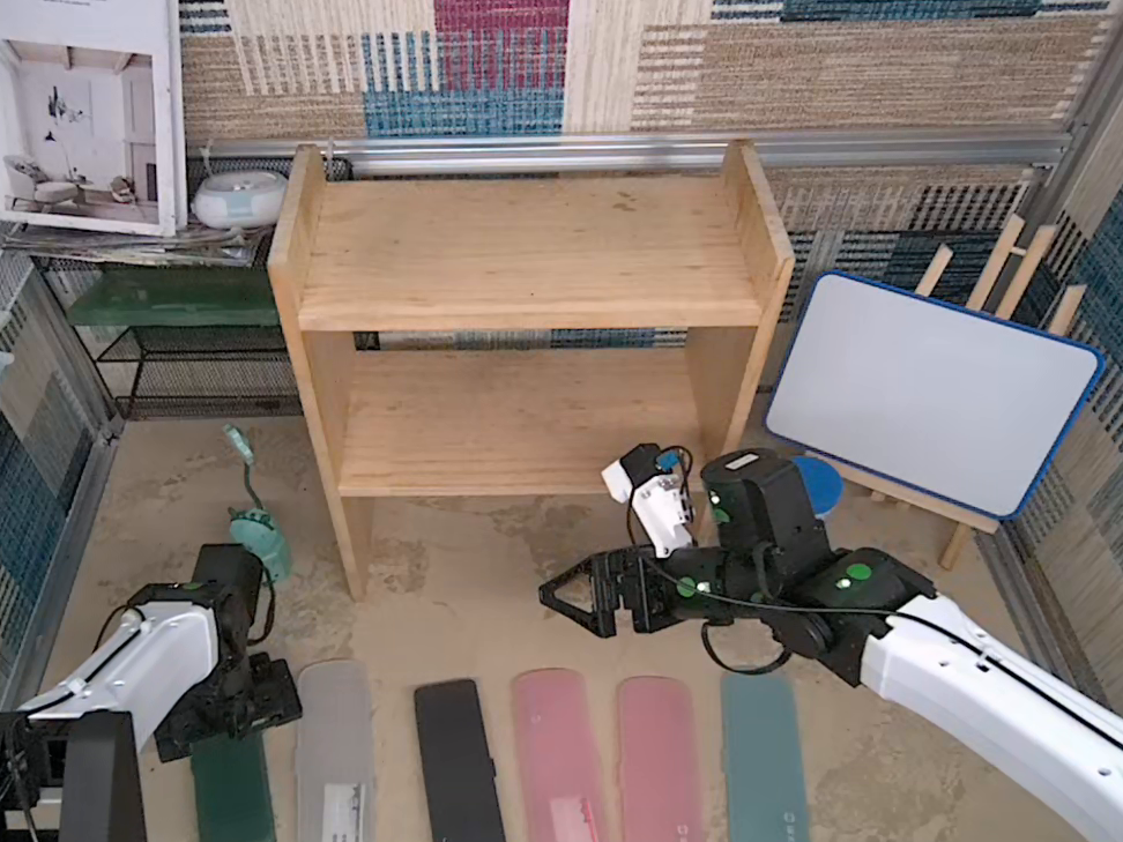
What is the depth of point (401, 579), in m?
1.05
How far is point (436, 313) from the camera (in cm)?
70.5
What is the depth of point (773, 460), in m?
0.62
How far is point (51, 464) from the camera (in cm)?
114.0
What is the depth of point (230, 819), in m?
0.86
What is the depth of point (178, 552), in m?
1.08
